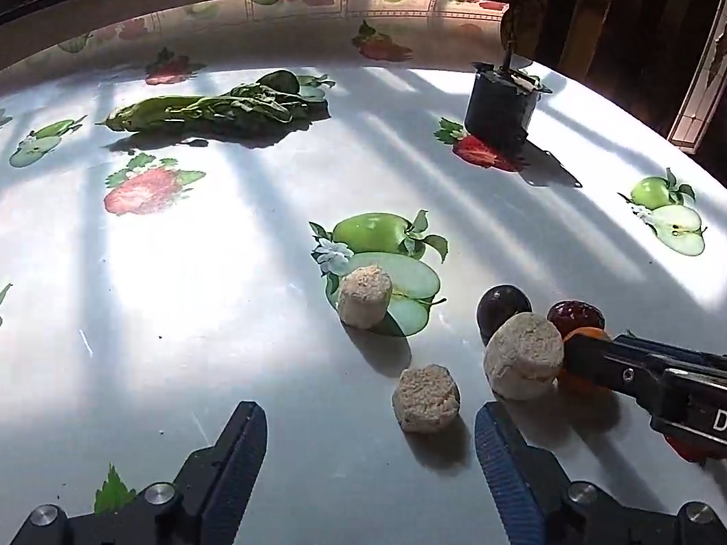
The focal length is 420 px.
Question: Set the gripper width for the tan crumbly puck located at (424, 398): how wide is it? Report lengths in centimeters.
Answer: approx. 2.7cm

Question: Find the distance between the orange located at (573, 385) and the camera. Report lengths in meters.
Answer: approx. 0.175m

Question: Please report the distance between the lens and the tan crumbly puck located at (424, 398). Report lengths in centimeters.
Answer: approx. 15.7cm

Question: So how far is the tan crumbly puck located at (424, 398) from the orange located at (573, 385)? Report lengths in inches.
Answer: approx. 2.9in

